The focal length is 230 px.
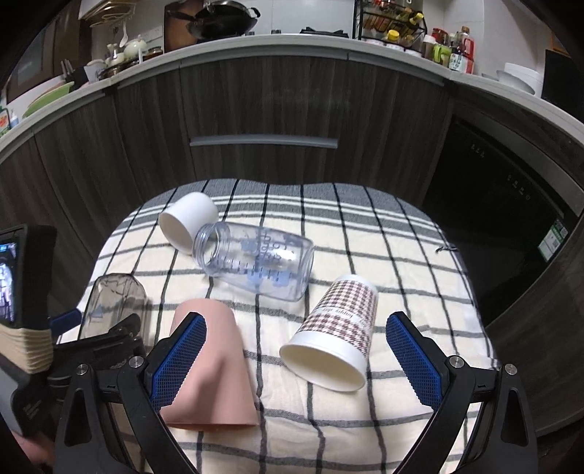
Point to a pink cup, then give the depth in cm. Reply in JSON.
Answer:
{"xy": [212, 365], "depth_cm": 13.1}

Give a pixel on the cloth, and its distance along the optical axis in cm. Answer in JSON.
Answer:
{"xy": [402, 255], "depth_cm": 29.5}

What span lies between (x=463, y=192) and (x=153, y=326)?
0.828 metres

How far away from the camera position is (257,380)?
7.12 inches

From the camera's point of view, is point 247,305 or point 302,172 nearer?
point 247,305

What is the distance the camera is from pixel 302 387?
178 mm

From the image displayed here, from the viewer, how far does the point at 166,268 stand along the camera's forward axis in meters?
0.262

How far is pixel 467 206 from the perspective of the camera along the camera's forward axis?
0.544m

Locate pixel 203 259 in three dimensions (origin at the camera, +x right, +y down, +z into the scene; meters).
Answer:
(-0.096, 0.010, 0.220)

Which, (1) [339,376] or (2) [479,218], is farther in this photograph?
(2) [479,218]

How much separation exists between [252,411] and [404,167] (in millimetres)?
921

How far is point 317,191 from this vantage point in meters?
0.395

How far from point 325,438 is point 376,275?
7.82 inches

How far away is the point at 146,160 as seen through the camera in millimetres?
822

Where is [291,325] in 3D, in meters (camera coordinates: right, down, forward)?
(-0.005, 0.077, 0.223)

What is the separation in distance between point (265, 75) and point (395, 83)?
0.443 m

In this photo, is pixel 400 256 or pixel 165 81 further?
pixel 165 81

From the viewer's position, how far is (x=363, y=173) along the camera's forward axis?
83.3 centimetres

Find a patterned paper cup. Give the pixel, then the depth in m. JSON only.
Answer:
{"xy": [336, 339], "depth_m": 0.145}

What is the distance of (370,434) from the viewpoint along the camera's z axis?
14.2cm
